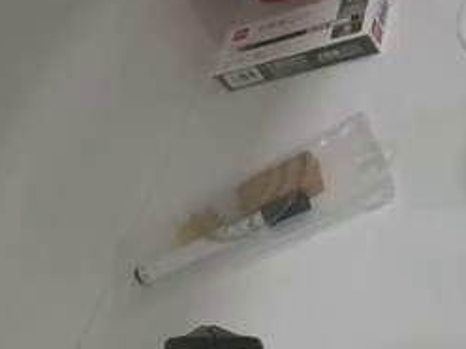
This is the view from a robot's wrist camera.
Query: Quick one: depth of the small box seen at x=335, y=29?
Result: Approx. 0.581 m
